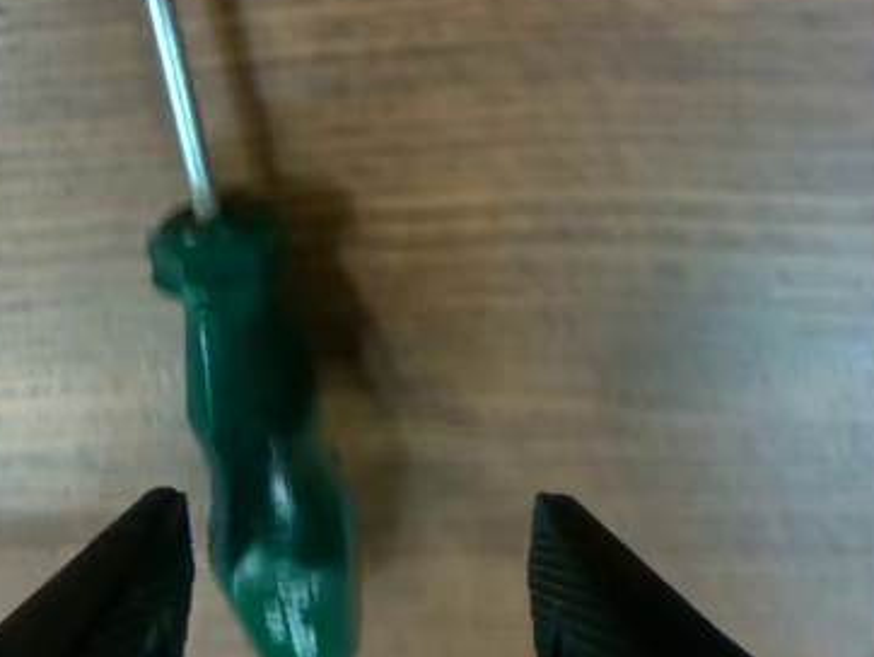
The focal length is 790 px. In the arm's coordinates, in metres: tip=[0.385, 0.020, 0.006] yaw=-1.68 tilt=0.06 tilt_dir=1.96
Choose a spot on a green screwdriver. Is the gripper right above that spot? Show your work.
Green screwdriver: at (281, 513)
Where the gripper would land: (368, 428)
Offset right in the picture ≈ -0.010 m
Offset up in the picture ≈ 0.000 m
Picture right, in the arm's axes = (cos(yaw), sin(yaw)) = (cos(-1.68), sin(-1.68)) = (-0.109, -0.994)
Picture up, in the arm's axes = (-sin(yaw), cos(yaw)) = (0.994, -0.109)
Move = offset right × picture right + offset up × picture up = -0.010 × (-0.109, -0.994) + 0.000 × (0.994, -0.109) = (0.001, 0.010) m
Goal = tip + move = (0.385, 0.020) + (0.001, 0.010) = (0.386, 0.030) m
Distance to move = √(0.001² + 0.010²) = 0.010 m
Lined up (within 0.02 m)? 0.010 < 0.02, so yes
